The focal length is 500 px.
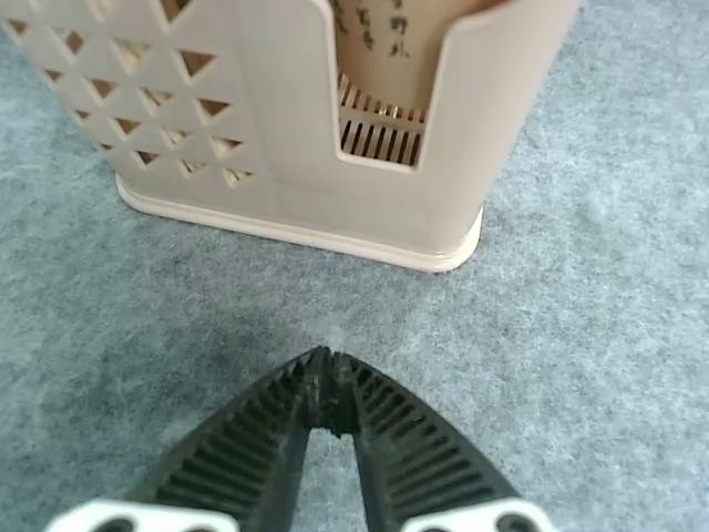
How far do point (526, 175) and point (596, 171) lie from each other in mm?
30

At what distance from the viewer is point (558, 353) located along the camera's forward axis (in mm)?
175

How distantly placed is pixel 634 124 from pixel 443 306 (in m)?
0.13

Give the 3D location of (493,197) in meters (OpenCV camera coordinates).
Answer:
(0.051, -0.028, 0.203)

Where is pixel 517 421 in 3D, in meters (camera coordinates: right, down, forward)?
(0.049, 0.051, 0.164)

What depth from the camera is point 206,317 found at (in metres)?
0.18

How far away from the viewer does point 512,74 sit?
0.10 metres

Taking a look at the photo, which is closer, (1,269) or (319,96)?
(319,96)

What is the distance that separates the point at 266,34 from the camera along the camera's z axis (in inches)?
4.21

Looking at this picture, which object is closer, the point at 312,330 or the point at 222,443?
the point at 222,443

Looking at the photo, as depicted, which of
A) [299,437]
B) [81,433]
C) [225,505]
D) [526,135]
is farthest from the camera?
[526,135]

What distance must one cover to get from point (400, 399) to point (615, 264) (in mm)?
122

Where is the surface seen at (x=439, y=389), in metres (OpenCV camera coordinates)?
(0.024, 0.041, 0.168)

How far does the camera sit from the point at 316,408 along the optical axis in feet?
0.37

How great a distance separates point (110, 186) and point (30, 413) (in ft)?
0.29

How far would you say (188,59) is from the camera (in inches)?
4.74

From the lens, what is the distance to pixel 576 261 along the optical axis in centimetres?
19.1

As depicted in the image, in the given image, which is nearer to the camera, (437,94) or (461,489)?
(461,489)

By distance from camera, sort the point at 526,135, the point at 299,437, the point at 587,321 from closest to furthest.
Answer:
1. the point at 299,437
2. the point at 587,321
3. the point at 526,135

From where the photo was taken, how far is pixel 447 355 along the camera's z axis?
17.3cm

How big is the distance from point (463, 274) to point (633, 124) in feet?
0.36

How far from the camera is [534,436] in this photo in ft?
0.53

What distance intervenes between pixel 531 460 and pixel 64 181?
201 millimetres
